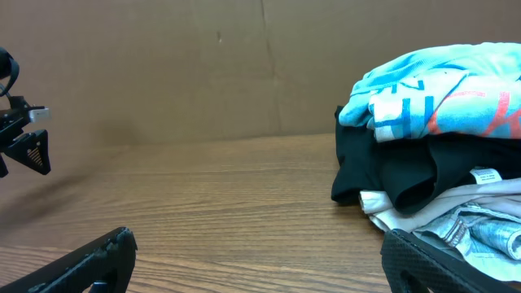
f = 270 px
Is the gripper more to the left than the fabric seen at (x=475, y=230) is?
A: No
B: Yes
B
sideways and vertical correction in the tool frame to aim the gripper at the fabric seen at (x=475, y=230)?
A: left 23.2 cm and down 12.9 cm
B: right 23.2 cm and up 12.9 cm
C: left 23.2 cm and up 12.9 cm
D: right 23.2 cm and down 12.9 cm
D
